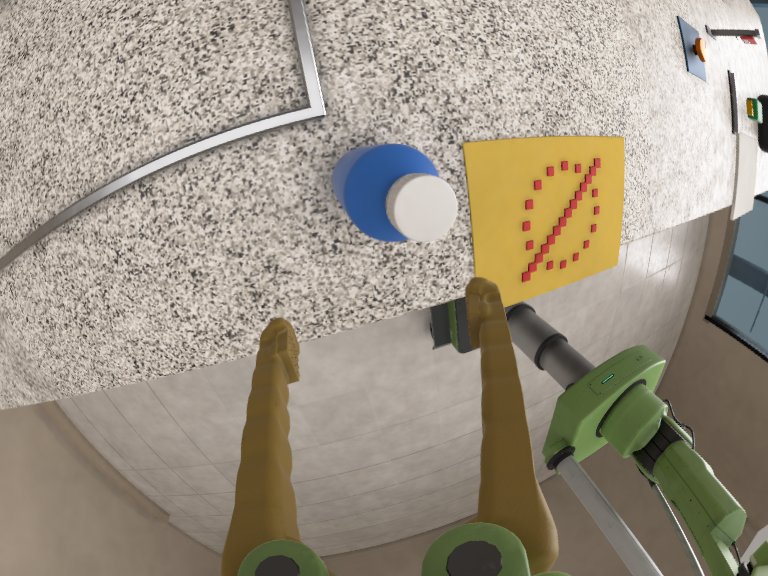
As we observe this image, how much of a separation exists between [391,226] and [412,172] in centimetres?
4.3

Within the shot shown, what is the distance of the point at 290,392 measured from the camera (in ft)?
5.314

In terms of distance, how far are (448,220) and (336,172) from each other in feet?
0.576

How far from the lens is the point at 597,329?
6.863 feet

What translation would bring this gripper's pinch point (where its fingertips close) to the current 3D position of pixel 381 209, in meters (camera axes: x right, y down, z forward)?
(0.001, -0.072, 0.042)

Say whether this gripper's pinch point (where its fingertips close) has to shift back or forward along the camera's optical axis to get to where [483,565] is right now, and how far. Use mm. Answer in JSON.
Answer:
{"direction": "back", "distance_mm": 139}

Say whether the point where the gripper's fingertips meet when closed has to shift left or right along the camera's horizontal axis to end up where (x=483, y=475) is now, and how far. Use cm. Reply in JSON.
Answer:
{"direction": "right", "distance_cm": 2.4}

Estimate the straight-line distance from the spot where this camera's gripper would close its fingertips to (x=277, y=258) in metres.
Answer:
0.264

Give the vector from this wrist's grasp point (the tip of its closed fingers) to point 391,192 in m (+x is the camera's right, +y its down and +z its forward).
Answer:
(0.007, -0.075, 0.011)

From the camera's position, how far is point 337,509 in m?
2.305

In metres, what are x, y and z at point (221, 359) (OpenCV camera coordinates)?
(-0.254, 0.112, 0.431)

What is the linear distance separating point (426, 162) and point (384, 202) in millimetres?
55

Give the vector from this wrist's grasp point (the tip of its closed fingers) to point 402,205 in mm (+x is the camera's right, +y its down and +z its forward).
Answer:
(13, -65, 4)

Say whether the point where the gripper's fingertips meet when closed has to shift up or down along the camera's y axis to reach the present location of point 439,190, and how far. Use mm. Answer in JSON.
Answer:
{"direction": "up", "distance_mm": 75}

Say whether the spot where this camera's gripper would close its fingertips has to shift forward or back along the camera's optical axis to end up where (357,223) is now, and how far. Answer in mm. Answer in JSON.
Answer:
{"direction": "forward", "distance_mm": 70}

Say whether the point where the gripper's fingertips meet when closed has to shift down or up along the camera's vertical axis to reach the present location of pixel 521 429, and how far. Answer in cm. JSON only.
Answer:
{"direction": "down", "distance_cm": 1.8}

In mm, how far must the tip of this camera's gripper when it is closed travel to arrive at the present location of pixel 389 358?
1545

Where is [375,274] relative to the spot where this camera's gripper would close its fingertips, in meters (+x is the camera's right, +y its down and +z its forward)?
(-0.009, -0.036, 0.261)

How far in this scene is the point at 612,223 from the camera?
1.643 ft

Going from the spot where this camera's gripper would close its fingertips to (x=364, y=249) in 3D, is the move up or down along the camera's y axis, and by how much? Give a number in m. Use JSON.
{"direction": "up", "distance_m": 0.068}
